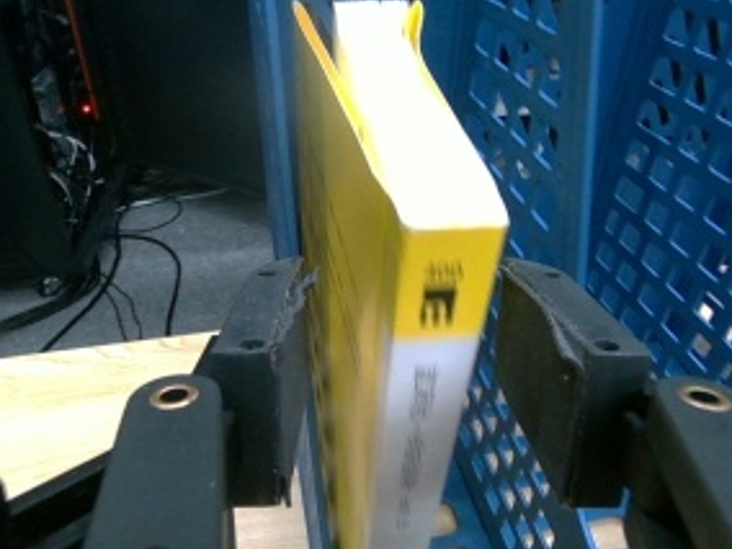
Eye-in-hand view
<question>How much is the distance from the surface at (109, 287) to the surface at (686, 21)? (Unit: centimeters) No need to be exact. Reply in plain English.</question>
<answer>As the crow flies, the surface at (109, 287) to the surface at (686, 21) is 144 centimeters.</answer>
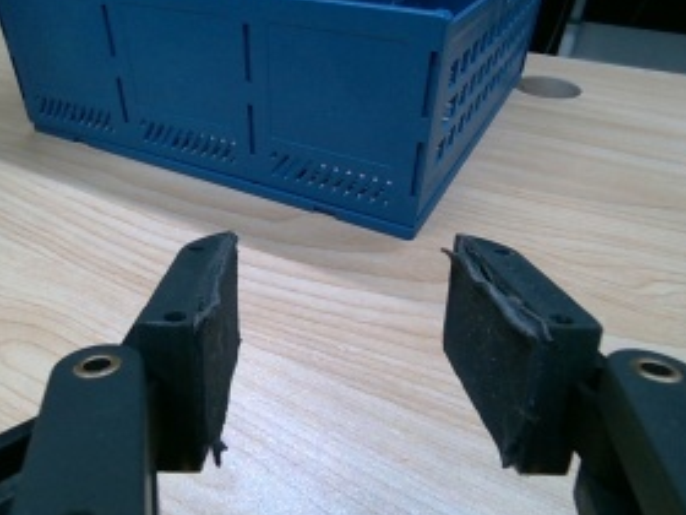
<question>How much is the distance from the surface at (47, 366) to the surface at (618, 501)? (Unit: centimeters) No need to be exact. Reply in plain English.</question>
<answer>As the crow flies, the surface at (47, 366) to the surface at (618, 501) is 17 centimeters.</answer>
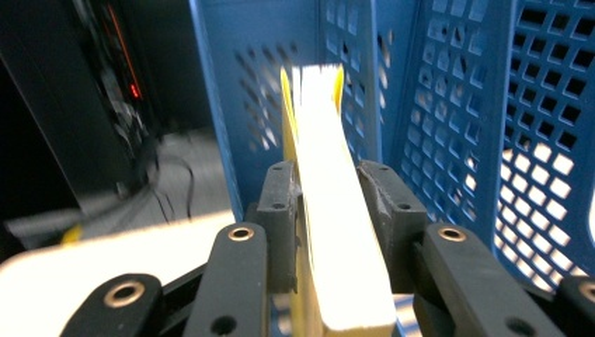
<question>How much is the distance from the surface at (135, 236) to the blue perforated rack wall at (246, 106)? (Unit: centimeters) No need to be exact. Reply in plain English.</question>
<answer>As the crow flies, the surface at (135, 236) to the blue perforated rack wall at (246, 106) is 25 centimeters.</answer>
